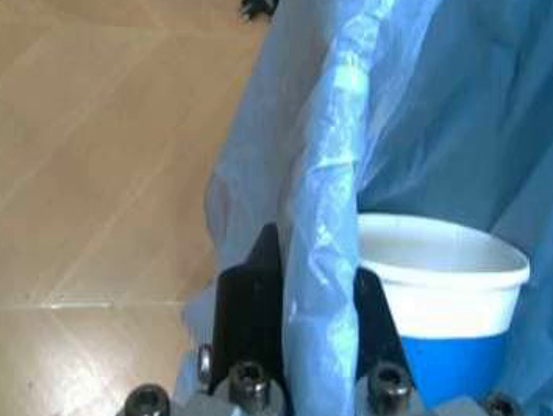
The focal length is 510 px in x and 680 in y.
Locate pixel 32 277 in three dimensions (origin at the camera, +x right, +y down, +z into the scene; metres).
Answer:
(-0.381, 0.081, 0.765)

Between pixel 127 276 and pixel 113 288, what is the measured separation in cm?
2.7

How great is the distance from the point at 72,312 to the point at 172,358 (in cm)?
16.5

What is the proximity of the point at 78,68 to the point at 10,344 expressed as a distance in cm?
37.8

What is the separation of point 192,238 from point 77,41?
34.4 cm

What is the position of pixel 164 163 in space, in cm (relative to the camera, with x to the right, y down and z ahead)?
(-19.4, -5.8, 87.6)

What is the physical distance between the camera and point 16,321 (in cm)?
74.0

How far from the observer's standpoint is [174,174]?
87.4cm

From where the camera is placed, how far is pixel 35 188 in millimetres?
807

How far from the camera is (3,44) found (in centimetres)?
86.6

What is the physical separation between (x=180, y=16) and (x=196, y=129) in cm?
18.1

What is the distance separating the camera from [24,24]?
0.89 m

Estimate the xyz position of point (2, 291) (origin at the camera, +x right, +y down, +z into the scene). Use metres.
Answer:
(-0.420, 0.095, 0.747)

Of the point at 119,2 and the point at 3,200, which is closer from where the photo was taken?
the point at 3,200

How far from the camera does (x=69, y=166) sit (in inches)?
32.77

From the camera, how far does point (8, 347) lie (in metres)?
0.73

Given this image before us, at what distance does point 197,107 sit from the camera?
92.3cm

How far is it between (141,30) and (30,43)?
194 millimetres

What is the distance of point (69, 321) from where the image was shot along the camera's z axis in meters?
0.76
